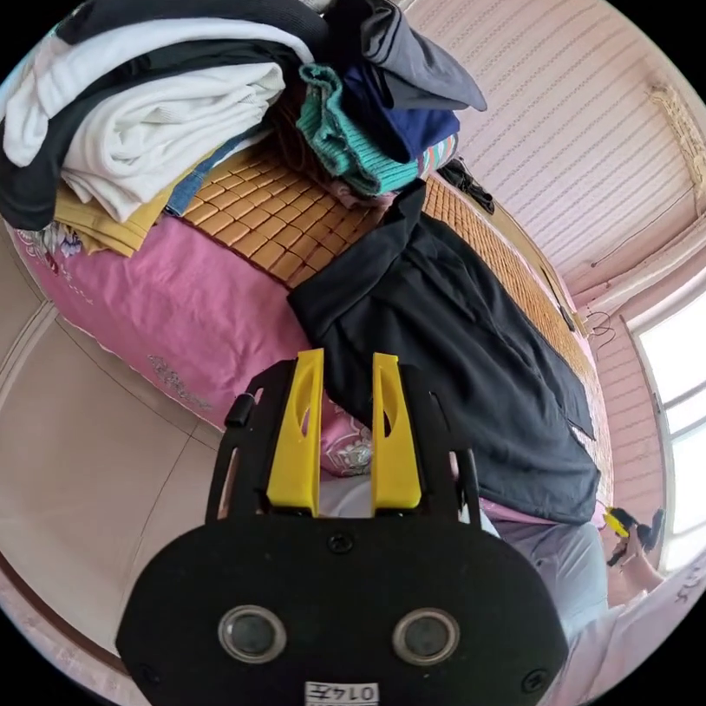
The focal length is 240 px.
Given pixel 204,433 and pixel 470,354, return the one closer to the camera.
pixel 470,354
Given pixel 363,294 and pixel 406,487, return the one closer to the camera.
pixel 406,487
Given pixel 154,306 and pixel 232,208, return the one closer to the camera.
pixel 154,306
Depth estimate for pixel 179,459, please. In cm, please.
approximately 56.1 cm
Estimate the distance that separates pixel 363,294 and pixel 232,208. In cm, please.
approximately 21.0 cm
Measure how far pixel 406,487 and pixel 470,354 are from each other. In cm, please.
approximately 29.5 cm
